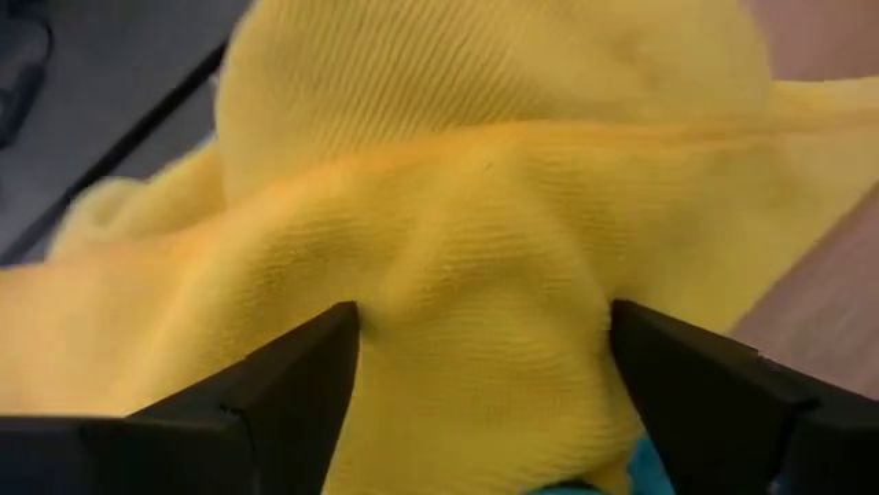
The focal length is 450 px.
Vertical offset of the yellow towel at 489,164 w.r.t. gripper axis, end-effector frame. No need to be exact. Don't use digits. Up by four centimetres
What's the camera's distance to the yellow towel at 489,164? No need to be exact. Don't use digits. Ten centimetres
